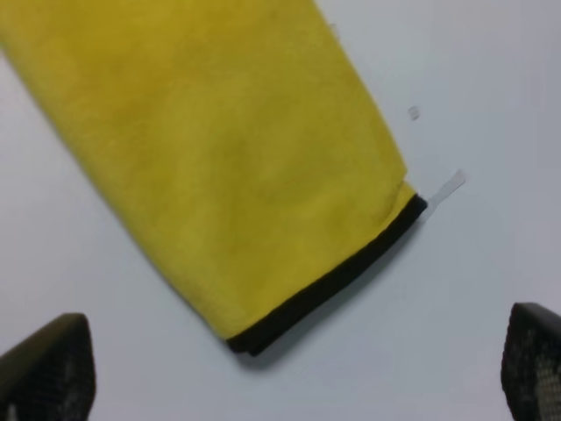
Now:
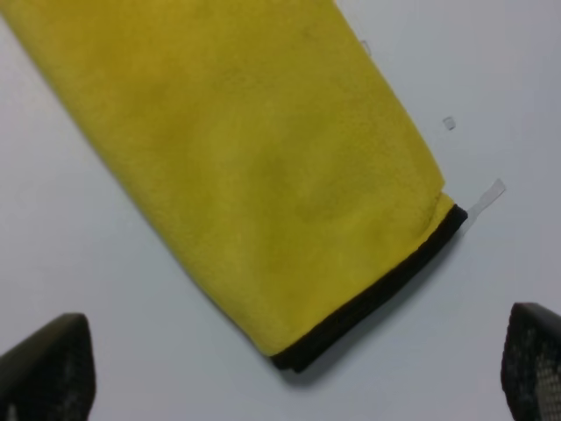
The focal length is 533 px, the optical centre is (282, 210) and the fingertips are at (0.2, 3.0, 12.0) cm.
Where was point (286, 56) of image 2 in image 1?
[253, 37]
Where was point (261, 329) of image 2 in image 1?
[218, 312]
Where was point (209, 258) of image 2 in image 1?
[167, 239]
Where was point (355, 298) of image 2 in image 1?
[314, 283]
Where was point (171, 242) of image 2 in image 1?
[127, 222]
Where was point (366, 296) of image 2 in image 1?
[325, 281]
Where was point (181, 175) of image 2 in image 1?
[139, 154]
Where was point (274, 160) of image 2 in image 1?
[236, 142]
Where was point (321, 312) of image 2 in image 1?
[279, 296]
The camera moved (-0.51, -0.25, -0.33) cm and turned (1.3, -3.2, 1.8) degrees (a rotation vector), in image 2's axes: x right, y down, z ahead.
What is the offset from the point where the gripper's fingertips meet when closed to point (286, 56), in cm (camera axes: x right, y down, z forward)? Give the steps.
Same point in image 1: (253, 37)
Lens distortion: small
Without the rotation = (253, 37) rotated by (-1.3, 3.2, -1.8) degrees = (278, 51)
Shift in x = 278 - 286 = -8 px, too small to triangulate
Depth by eye ~ 29.7 cm
Right of the camera = (x - centre x) * depth / focal length = (286 - 282) * 29.7 / 533 = 0.2 cm
Down from the camera = (y - centre y) * depth / focal length = (56 - 210) * 29.7 / 533 = -8.6 cm
From the fingertips = (right, down, depth) - fingertips = (0.2, -8.6, 29.7) - (0.2, 3.0, 12.0) = (0.0, -11.6, 17.7) cm
Would closing now pinch that exact spot? no
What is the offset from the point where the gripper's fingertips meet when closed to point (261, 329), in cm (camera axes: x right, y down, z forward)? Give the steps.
Same point in image 1: (218, 312)
Lens distortion: small
Without the rotation = (218, 312) rotated by (-1.3, 3.2, -1.8) degrees = (251, 326)
Shift in x = 251 - 261 = -10 px
Pixels from centre = 251 - 282 = -31 px
Depth = (focal length * move right - pixels from centre * move ahead) / shift = (533 * (-0.51) - (-31) * (-0.33)) / (-10) = (-271.83 - 10.23) / (-10) = -282.06 / (-10) = 28.2 cm
Right of the camera = (x - centre x) * depth / focal length = (261 - 282) * 28.2 / 533 = -1.1 cm
Down from the camera = (y - centre y) * depth / focal length = (329 - 210) * 28.2 / 533 = 6.3 cm
From the fingertips = (right, down, depth) - fingertips = (-1.1, 6.3, 28.2) - (0.2, 3.0, 12.0) = (-1.3, 3.3, 16.2) cm
Would closing now pinch that exact spot? no
